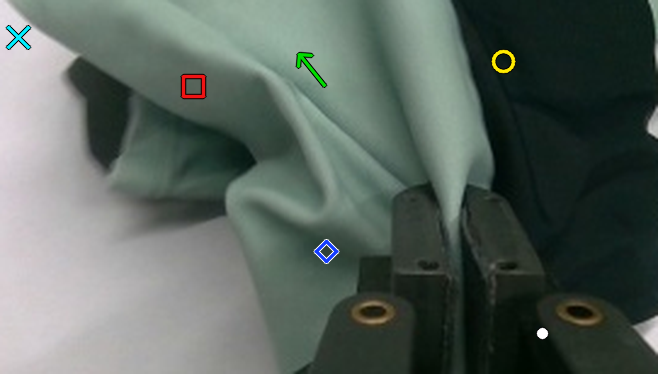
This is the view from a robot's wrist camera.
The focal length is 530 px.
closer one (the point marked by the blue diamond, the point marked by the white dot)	point marked by the white dot
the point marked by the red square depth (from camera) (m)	0.122
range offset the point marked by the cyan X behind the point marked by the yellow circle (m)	0.058
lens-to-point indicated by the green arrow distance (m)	0.119
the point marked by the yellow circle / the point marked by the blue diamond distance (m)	0.080
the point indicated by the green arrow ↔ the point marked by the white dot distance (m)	0.080
